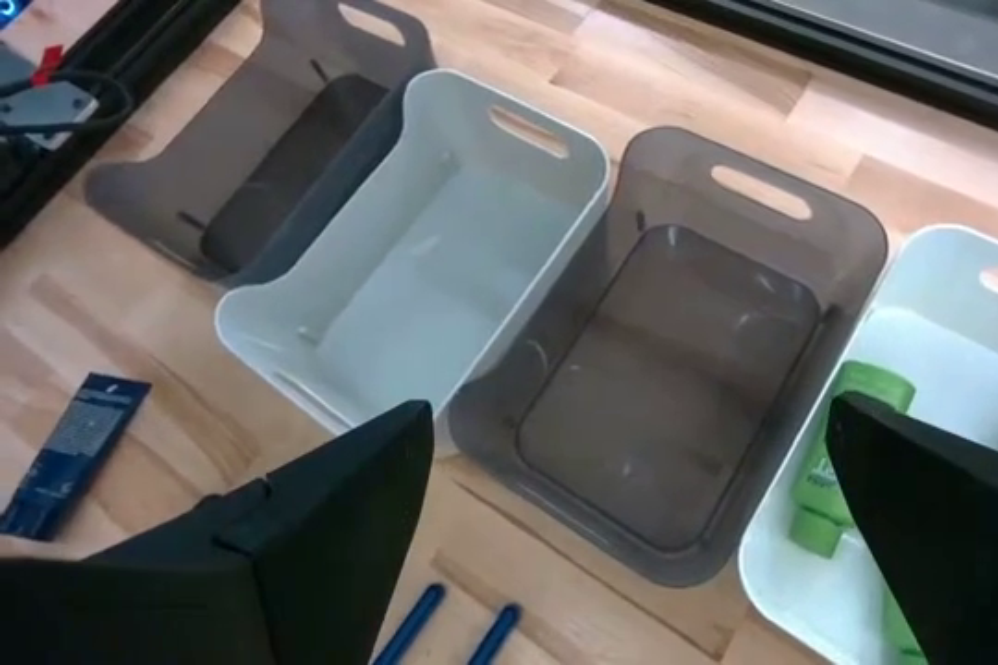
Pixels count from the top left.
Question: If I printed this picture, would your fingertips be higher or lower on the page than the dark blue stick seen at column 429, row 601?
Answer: higher

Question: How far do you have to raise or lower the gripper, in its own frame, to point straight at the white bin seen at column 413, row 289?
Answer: 5.5 cm down

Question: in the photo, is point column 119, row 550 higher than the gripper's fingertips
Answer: no

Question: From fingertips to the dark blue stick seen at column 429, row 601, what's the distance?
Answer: 26.0 cm

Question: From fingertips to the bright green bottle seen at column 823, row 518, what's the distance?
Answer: 22.0 cm

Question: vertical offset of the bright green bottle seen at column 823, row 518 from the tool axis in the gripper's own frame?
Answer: 13.1 cm down

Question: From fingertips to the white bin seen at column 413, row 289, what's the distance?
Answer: 30.7 cm

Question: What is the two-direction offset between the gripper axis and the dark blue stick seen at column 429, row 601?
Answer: 9.5 cm left, then 19.0 cm down

